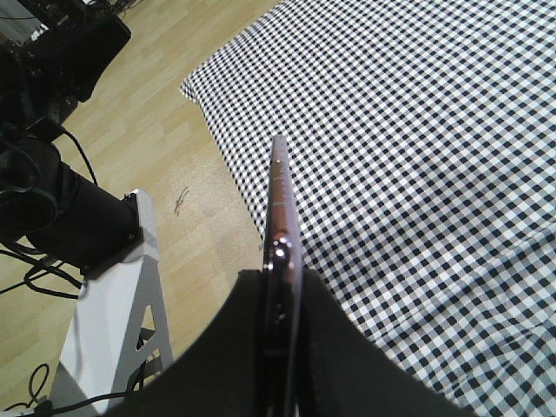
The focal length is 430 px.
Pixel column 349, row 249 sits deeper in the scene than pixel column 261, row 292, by 56.7 cm.
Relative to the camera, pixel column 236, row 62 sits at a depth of 113.8 cm.
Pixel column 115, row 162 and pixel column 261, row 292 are 209.1 cm apart.
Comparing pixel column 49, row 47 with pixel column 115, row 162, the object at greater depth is pixel column 115, row 162.
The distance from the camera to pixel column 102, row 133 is 221.1 cm.
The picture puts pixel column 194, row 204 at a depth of 166.2 cm.
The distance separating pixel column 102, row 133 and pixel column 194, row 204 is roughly 86.7 cm.
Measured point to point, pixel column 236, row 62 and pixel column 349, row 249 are 67.8 cm apart.
